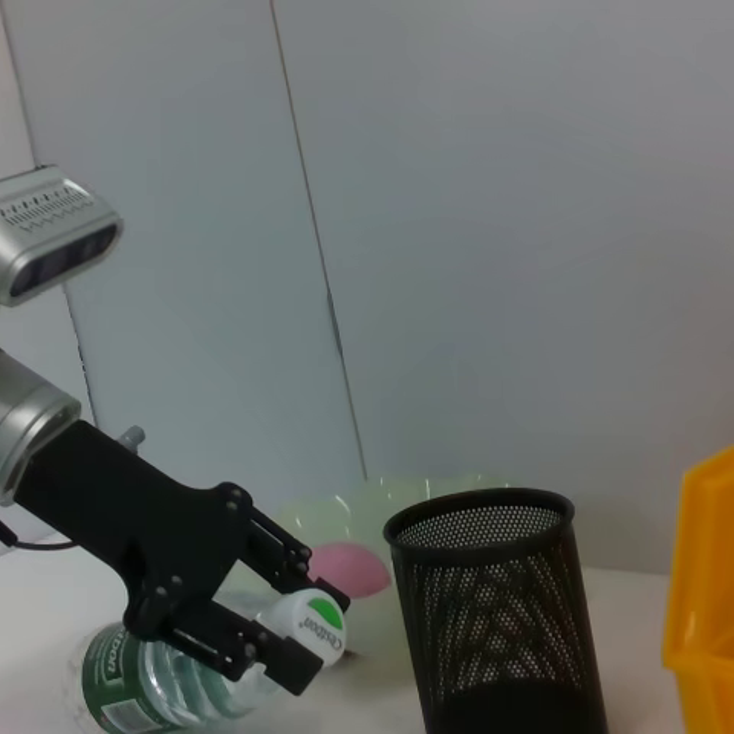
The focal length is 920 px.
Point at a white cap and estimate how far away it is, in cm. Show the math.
Pixel: (308, 615)
Endpoints: (280, 599), (344, 641)
Span in pixels = sqrt((344 - 280)^2 + (641 - 599)^2) = 77 px
Actual span: about 3.5 cm
Depth = focal length * actual span / span in pixels = 920 * 3.5 / 77 = 41.8 cm
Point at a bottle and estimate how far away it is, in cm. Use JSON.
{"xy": [127, 684], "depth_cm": 46.4}
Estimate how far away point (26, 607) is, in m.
0.765
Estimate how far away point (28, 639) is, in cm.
68.7
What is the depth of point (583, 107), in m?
0.530
